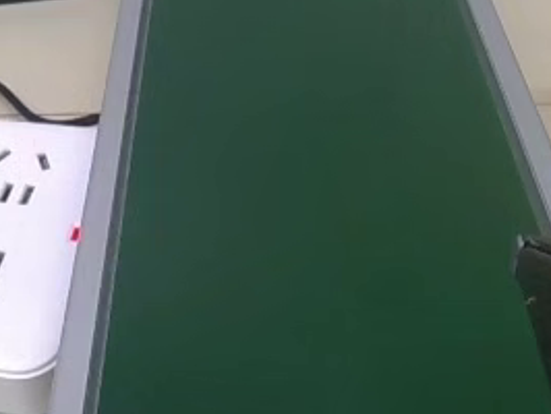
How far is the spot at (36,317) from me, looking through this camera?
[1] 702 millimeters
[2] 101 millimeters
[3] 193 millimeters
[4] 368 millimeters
3
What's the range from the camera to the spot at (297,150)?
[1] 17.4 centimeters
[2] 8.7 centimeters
1
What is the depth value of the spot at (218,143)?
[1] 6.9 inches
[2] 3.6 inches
1
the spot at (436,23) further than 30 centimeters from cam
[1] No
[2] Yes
1
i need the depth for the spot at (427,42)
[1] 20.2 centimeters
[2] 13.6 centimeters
1
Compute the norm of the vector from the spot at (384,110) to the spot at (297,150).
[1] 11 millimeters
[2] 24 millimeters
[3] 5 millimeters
2
